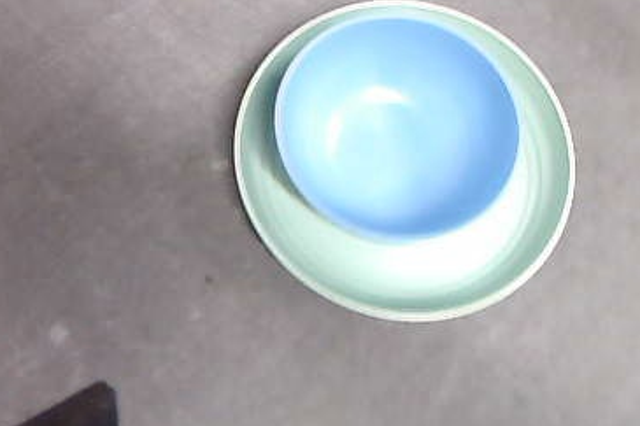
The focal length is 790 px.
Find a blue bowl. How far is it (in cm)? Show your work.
Location: (395, 116)
Opposite edges: (276, 127), (518, 127)
Size in pixels = 518 − 276 = 242 px
True size ≈ 13.8 cm
Depth = focal length × true size ÷ size in pixels = 790 × 13.8 ÷ 242 = 45.0 cm
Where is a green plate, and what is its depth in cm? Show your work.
Location: (455, 274)
Opposite edges: (235, 160), (572, 160)
Size in pixels = 572 − 235 = 337 px
True size ≈ 20.0 cm
Depth = focal length × true size ÷ size in pixels = 790 × 20.0 ÷ 337 = 46.9 cm
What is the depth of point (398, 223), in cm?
46.1
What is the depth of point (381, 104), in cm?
48.8
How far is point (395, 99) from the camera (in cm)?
49.0
